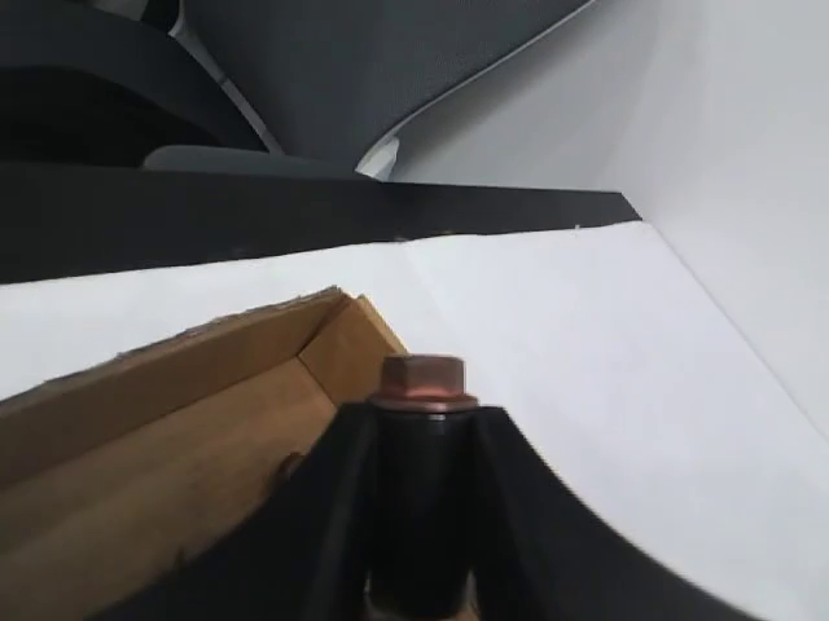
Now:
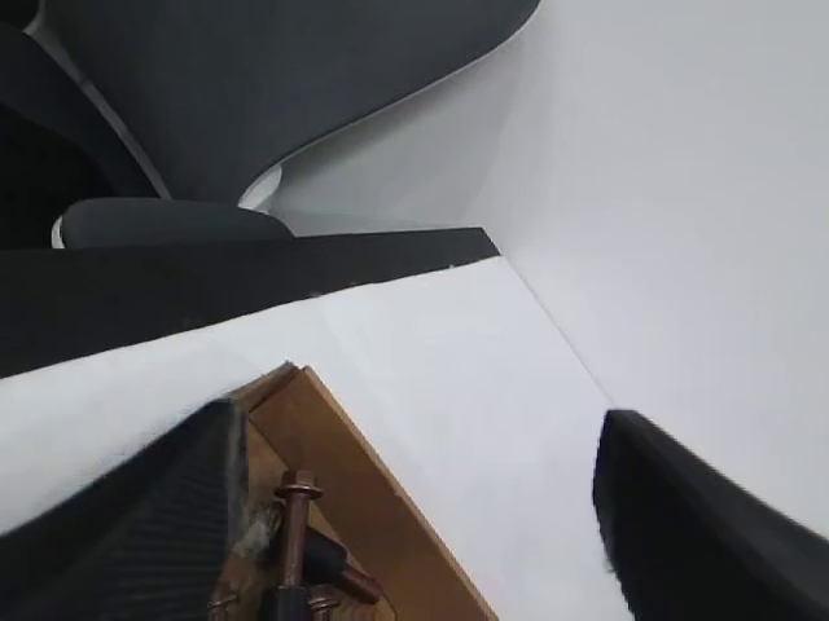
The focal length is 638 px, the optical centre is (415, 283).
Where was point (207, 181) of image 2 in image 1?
[326, 159]
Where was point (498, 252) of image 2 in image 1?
[639, 218]
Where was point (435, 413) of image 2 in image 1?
[546, 380]
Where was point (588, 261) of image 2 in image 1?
[756, 223]
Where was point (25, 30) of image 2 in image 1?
[169, 33]
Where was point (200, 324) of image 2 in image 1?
[252, 254]
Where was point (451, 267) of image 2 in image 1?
[577, 227]
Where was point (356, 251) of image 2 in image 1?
[457, 201]
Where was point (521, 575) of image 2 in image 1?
hidden
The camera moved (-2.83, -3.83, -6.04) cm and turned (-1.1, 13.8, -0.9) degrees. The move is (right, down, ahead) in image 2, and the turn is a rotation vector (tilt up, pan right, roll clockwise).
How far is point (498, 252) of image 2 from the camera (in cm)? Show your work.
Same point in image 1: (639, 218)
Lens distortion: small
Without the rotation = (639, 218) rotated by (1.1, -13.8, 0.9) degrees = (478, 211)
Shift in y = 211 - 252 = -41 px
Pixels from centre = 211 - 283 = -72 px
Depth = (focal length · move down - pixels from centre · move ahead) / shift = (638 · (-3.83) - (-72) · (-6.04)) / (-41) = (-2443.54 - 434.88) / (-41) = -2878.42 / (-41) = 70.2 cm
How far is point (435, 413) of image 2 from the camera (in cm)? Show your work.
Same point in image 1: (546, 380)
Lens distortion: small
Without the rotation = (546, 380) rotated by (1.1, -13.8, 0.9) degrees = (389, 366)
Shift in y = 366 - 413 = -47 px
Pixels from centre = 366 - 283 = 83 px
Depth = (focal length · move down - pixels from centre · move ahead) / shift = (638 · (-3.83) - 83 · (-6.04)) / (-47) = (-2443.54 - (-501.32)) / (-47) = -1942.22 / (-47) = 41.3 cm
